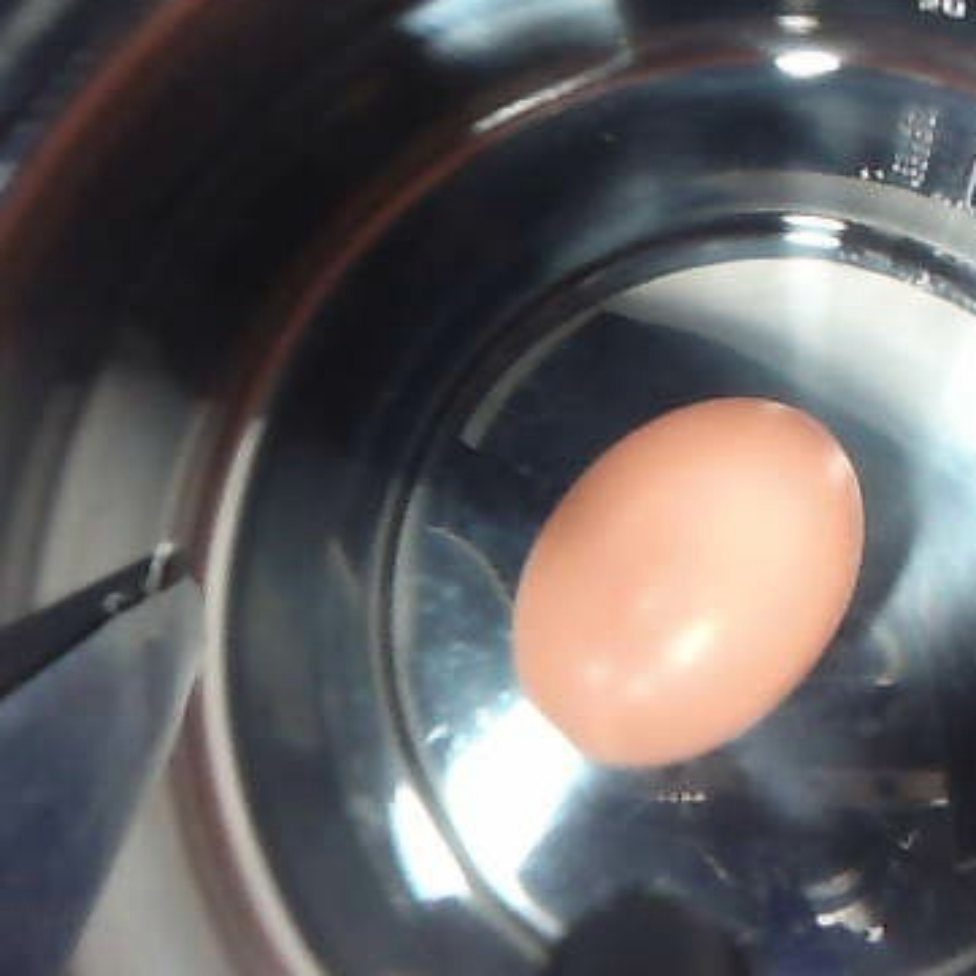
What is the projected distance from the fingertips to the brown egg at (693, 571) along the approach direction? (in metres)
0.022 metres
